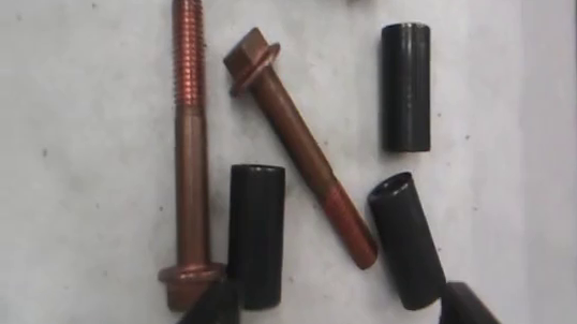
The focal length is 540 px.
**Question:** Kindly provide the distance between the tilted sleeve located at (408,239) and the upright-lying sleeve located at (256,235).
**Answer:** 0.047m

